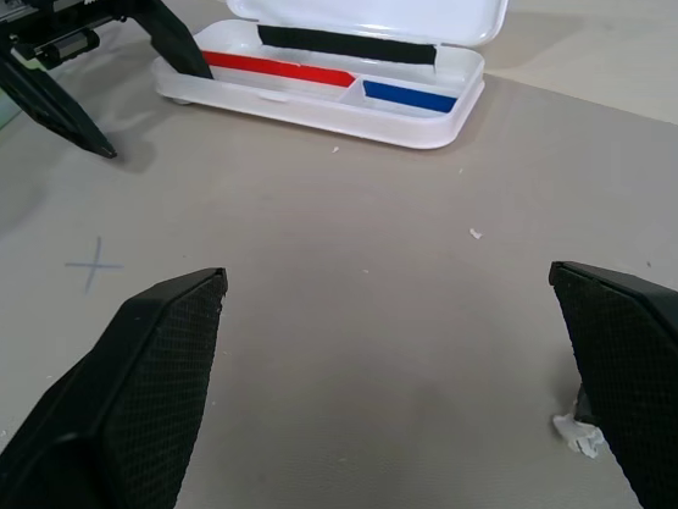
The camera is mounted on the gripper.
<question>How far off is the point at (661,317) from the point at (189,120)? I need it in millimeters. Tell me briefly.</question>
<answer>They're about 262mm apart.</answer>
<question>I'm trying to tell which is farther from the camera, the point at (65,394) or the point at (139,155). Tell me briefly.</question>
<answer>The point at (139,155) is further.</answer>
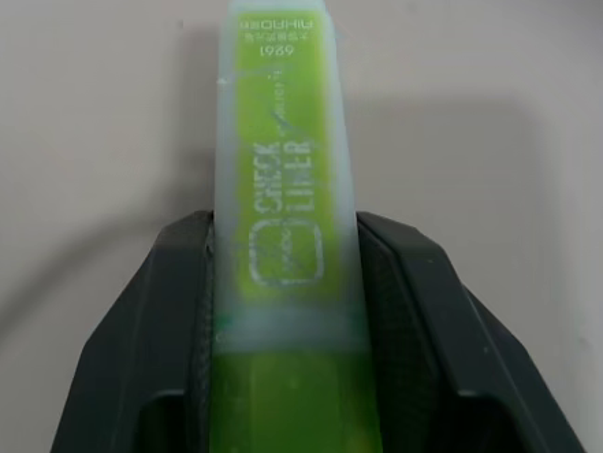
<question>How far off is the point at (491,186) from the point at (278,51)? I need it in millimeters. Tell me briefly.</question>
<answer>They're about 51mm apart.</answer>
<question>I'm trying to tell which is farther from the camera, the point at (64,182) or the point at (401,335). Tell me briefly.</question>
<answer>The point at (64,182) is further.</answer>
